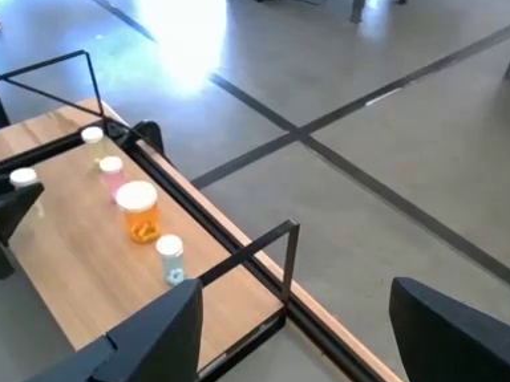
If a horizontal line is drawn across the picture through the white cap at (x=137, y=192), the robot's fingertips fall below it.
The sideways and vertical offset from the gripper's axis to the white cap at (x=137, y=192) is 16 centimeters left and 7 centimeters down.
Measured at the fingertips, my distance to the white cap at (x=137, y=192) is 41 centimeters.
